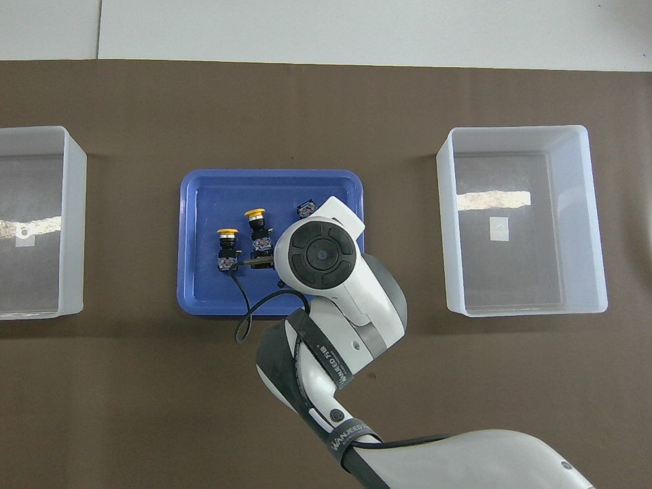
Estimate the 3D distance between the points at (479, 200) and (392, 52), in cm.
34.4
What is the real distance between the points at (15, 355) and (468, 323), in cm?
83.0
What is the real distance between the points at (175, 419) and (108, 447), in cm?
12.6
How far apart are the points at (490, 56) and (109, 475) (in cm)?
107.5
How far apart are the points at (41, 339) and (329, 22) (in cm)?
82.8
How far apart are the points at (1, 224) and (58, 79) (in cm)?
30.7
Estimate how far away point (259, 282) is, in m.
0.864
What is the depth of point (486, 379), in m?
0.853
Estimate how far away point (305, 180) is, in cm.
88.2
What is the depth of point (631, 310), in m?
0.862
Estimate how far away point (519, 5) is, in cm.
96.6
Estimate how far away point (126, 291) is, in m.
0.862
